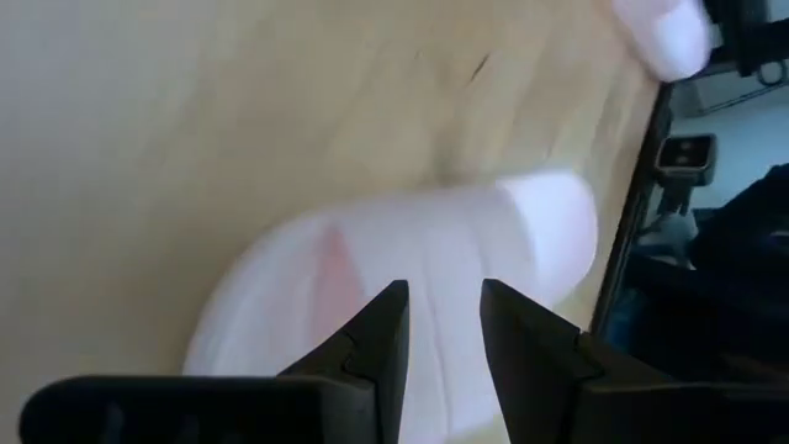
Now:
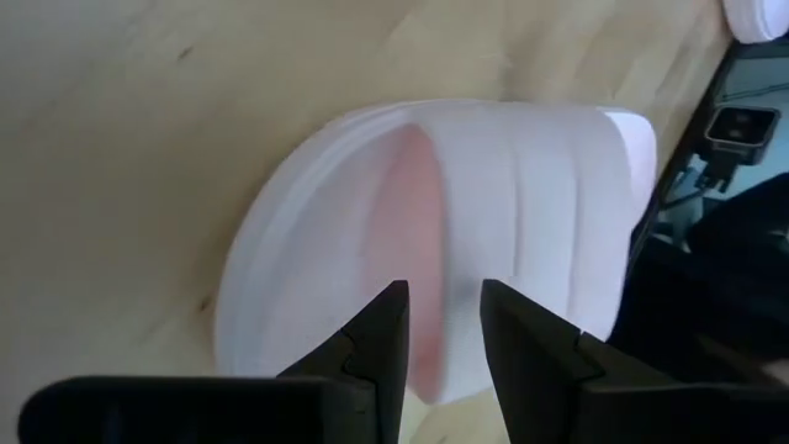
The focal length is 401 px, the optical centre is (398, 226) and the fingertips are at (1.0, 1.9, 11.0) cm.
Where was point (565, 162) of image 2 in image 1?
[463, 246]
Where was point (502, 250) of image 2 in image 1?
[424, 325]
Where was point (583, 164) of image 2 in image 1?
[484, 244]
